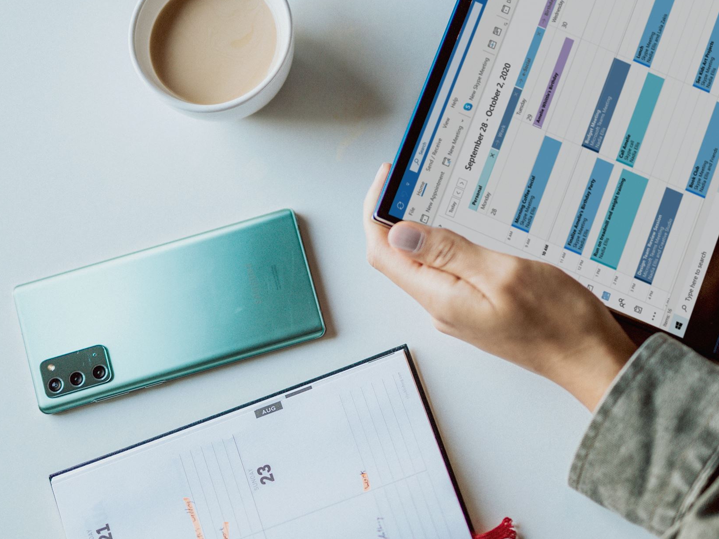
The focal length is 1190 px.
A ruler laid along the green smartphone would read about sixteen centimetres.
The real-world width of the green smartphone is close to seven centimetres.
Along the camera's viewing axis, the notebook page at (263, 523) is sixty-four centimetres out.
